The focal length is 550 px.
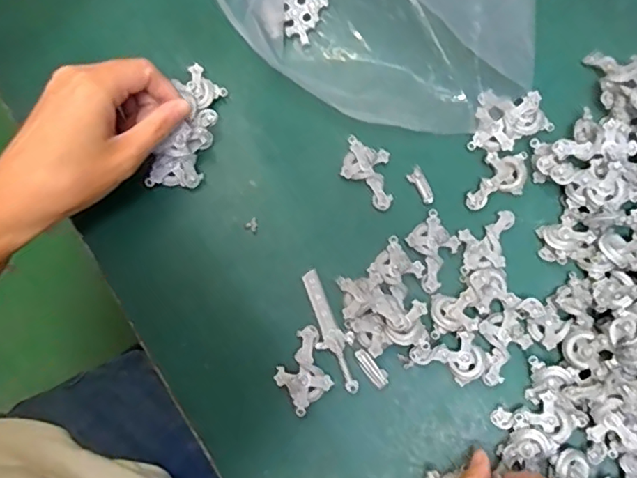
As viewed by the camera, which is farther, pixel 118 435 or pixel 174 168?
pixel 118 435

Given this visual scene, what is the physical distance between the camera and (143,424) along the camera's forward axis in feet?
1.384

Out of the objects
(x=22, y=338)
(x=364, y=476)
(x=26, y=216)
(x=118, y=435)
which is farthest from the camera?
(x=22, y=338)

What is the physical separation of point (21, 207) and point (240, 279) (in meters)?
0.131

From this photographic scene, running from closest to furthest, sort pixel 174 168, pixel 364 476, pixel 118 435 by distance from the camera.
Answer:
1. pixel 364 476
2. pixel 174 168
3. pixel 118 435

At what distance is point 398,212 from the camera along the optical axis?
36.1 centimetres

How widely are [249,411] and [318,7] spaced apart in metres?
0.271

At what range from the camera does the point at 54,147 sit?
11.14 inches

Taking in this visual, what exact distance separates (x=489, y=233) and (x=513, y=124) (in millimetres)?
76

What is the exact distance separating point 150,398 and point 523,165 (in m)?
0.323

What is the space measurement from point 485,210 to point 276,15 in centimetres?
19.5

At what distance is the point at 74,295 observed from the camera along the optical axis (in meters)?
1.066

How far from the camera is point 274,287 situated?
352 millimetres

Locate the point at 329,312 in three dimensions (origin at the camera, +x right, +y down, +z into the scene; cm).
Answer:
(0.7, 4.6, 34.7)

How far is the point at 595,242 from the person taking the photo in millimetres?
346

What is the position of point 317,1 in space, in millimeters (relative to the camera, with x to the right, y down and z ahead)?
(-1, -163, 379)

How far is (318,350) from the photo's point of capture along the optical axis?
0.340 meters

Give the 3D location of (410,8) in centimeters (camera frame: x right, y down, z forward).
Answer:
(5.8, -14.6, 34.9)

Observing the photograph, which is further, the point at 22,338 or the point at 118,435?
the point at 22,338

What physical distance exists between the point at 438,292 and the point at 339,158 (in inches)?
4.29

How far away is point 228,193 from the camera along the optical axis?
36.6 cm

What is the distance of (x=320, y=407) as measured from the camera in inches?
13.19
